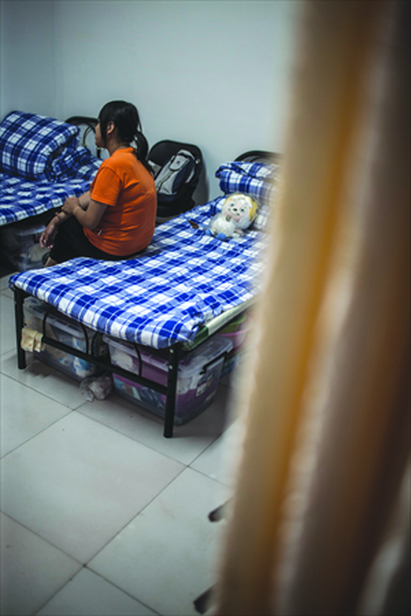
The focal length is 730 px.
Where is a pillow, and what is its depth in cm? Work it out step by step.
Position in the image: (250, 180)
Endpoints: (215, 174), (276, 185)
Span in the image = sqrt((276 - 215)**2 + (185 - 174)**2) = 62 px
Real span ~ 40.2 cm
Depth = focal length * real span / span in the image = 730 * 40.2 / 62 = 473.3 cm
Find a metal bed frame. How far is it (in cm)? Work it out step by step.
Position in the image: (173, 349)
Endpoints: (102, 368), (280, 155)
Span in the image = sqrt((280 - 102)**2 + (368 - 155)**2) = 278 px
Real span ~ 128.9 cm
Depth = focal length * real span / span in the image = 730 * 128.9 / 278 = 338.5 cm
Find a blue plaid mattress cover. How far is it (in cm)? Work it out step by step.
Position in the image: (158, 282)
Endpoints: (13, 288), (262, 263)
Span in the image = sqrt((262 - 13)**2 + (288 - 263)**2) = 250 px
Real span ~ 127.0 cm
Depth = focal length * real span / span in the image = 730 * 127.0 / 250 = 370.8 cm
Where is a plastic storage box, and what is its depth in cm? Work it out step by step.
Position in the image: (158, 370)
Endpoints: (114, 374), (218, 377)
Span in the image = sqrt((218 - 114)**2 + (377 - 374)**2) = 104 px
Real span ~ 50.4 cm
Depth = focal length * real span / span in the image = 730 * 50.4 / 104 = 353.8 cm
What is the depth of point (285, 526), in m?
1.62
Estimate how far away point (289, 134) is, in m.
1.56
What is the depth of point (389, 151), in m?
1.55
